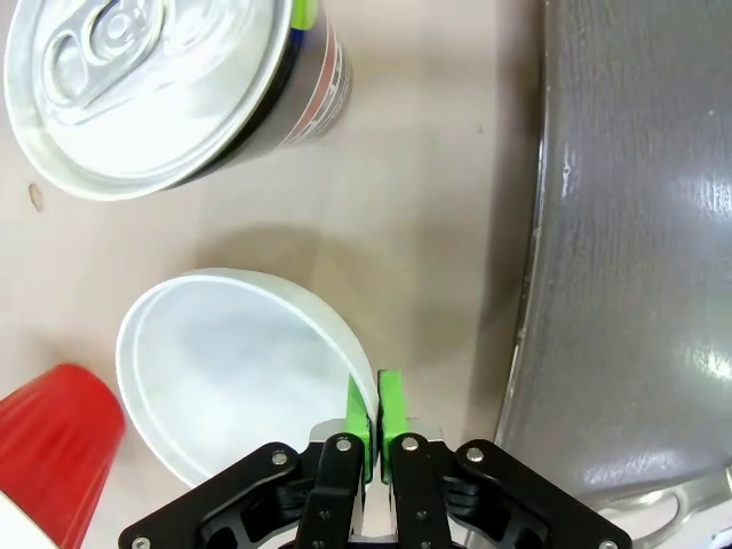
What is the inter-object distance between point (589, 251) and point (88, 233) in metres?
0.236

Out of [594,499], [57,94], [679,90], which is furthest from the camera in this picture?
[594,499]

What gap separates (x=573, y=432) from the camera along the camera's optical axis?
20.6 cm

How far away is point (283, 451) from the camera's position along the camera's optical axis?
0.320 ft

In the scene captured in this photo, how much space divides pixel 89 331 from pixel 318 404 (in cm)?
13.6

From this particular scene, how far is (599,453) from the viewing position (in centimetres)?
21.4

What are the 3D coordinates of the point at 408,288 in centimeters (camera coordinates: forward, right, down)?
(17.8, 1.6, 0.2)

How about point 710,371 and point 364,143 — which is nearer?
point 364,143

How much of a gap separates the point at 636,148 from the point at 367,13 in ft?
0.409

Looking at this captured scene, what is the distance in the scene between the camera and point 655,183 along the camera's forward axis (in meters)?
0.152

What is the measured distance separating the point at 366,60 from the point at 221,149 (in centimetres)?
11.6

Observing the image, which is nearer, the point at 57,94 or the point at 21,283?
the point at 57,94

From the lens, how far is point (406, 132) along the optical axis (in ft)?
0.504

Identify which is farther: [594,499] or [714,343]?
[594,499]

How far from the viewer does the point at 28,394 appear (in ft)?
0.522

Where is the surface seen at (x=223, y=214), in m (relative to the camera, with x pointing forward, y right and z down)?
(0.167, -0.063, -0.029)

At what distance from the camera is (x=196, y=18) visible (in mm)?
43

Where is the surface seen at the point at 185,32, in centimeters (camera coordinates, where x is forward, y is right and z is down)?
(4.4, -2.5, -3.3)

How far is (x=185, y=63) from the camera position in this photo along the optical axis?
4.5cm

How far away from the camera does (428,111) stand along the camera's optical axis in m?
0.150

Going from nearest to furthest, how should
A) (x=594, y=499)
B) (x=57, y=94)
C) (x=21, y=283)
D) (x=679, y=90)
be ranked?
(x=57, y=94) → (x=679, y=90) → (x=21, y=283) → (x=594, y=499)

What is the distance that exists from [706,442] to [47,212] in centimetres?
44.4

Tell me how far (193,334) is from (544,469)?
0.680 feet
